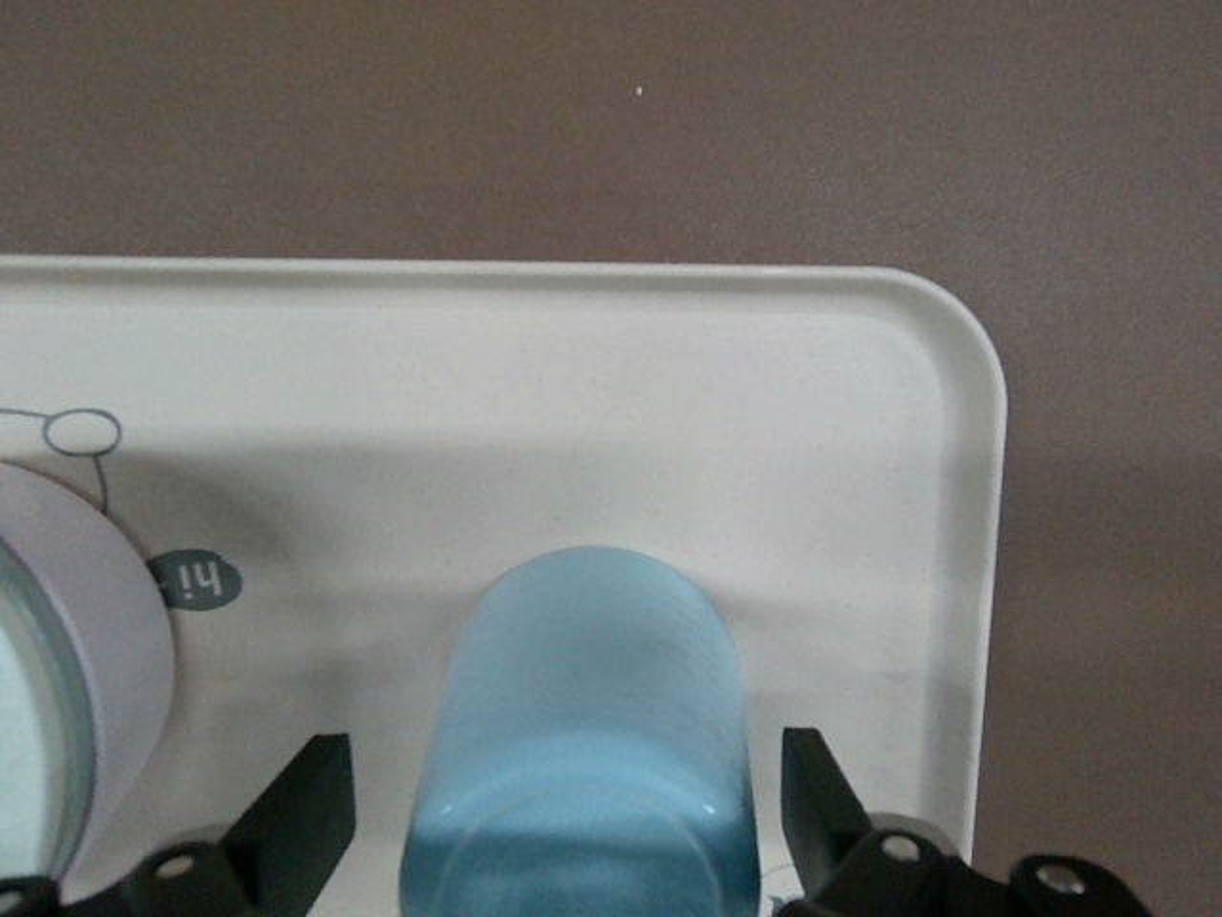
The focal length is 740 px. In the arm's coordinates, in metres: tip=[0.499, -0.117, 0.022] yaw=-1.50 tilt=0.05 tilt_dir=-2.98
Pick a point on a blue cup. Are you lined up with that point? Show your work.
Blue cup: at (583, 736)
Where the gripper would land: (576, 693)
Gap right in the image ~ 0.005 m
Gap up in the image ~ 0.028 m, after correcting for the viewing angle (in raw pixels, the point is below the landing spot)
Image right, in the arm's axes = (cos(yaw), sin(yaw)) = (cos(-1.50), sin(-1.50)) = (0.071, -0.997)
Image up, in the arm's axes = (-sin(yaw), cos(yaw)) = (0.997, 0.071)
Move = gap right * image right + gap up * image up = 0.005 * (0.071, -0.997) + 0.028 * (0.997, 0.071) = (0.028, -0.003) m
New position = tip + move = (0.499, -0.117) + (0.028, -0.003) = (0.527, -0.120) m
Distance to move = sqrt(0.028**2 + (-0.003)**2) = 0.028 m
Lined up (within 0.02 m)? 0.028 >= 0.02, so no
